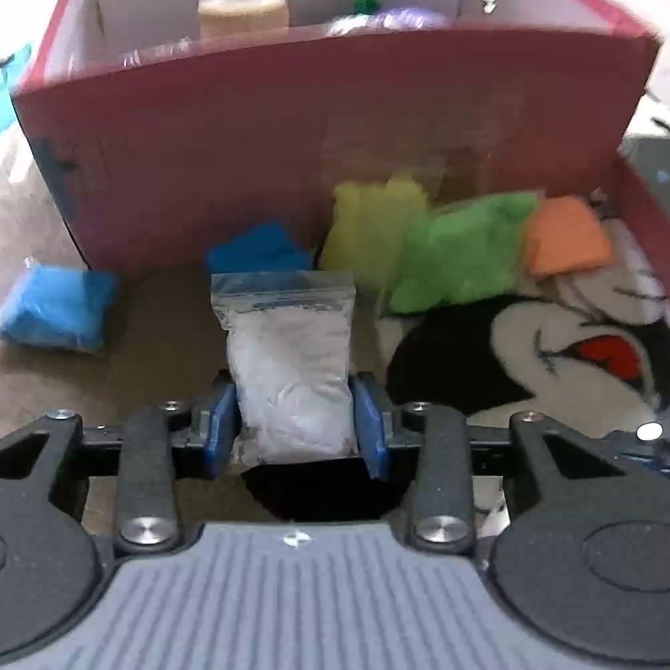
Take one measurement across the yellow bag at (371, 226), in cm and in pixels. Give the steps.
Real size: about 3.2 cm
Edges: (332, 209), (406, 241)
Size in the image = sqrt((406 - 332)^2 + (241 - 209)^2) = 81 px
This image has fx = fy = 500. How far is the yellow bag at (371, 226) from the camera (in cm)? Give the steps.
Distance from the camera = focal length * real size / size in the image = 500 * 3.2 / 81 = 19.8 cm
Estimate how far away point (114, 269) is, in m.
0.21
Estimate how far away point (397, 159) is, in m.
0.19
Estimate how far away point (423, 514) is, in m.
0.06
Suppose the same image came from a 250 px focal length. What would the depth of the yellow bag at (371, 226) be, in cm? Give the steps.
Distance from the camera = focal length * real size / size in the image = 250 * 3.2 / 81 = 9.9 cm
